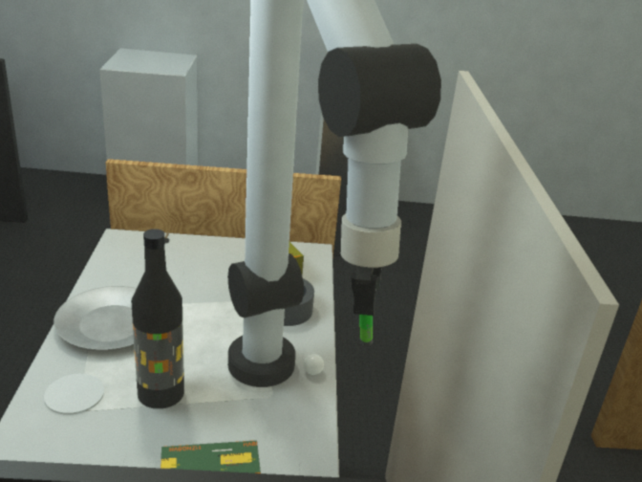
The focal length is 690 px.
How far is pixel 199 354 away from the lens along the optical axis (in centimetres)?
124.1

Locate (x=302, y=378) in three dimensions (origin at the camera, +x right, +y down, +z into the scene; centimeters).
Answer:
(-3.2, 23.8, 120.8)

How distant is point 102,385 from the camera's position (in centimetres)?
114.7

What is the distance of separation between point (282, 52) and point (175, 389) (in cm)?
55.4

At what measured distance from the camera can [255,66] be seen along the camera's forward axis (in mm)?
942

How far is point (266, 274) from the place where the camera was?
1.092 meters

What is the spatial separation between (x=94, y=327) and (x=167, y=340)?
0.287 metres

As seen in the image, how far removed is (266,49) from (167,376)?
0.522 metres

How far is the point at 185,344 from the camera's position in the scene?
4.137ft

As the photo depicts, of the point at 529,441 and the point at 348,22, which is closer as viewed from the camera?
the point at 348,22

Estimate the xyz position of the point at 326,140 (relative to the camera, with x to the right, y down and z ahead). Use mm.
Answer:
(21, -406, 2796)

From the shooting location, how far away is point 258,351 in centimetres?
116.7

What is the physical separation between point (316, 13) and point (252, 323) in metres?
0.555

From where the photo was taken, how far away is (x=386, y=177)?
0.746 m

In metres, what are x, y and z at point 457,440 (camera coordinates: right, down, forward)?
(0.242, 0.355, 1.234)

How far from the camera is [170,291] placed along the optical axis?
1.034m

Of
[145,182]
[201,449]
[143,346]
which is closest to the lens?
[201,449]

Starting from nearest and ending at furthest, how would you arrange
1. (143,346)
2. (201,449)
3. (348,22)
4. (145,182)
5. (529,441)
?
1. (348,22)
2. (529,441)
3. (201,449)
4. (143,346)
5. (145,182)

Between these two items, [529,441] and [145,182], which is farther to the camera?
[145,182]

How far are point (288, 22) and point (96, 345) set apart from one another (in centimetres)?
66.0

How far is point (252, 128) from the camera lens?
0.988 m

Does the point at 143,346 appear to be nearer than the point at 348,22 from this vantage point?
No

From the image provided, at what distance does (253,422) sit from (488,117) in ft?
2.105
